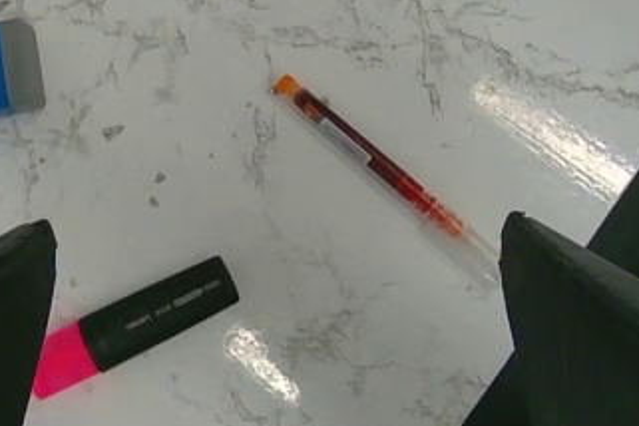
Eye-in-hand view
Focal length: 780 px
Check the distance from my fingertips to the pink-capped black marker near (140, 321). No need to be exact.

23cm.

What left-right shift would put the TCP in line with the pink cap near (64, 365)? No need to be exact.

Left: 10cm.

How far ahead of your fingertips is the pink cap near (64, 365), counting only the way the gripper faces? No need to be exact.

7cm.

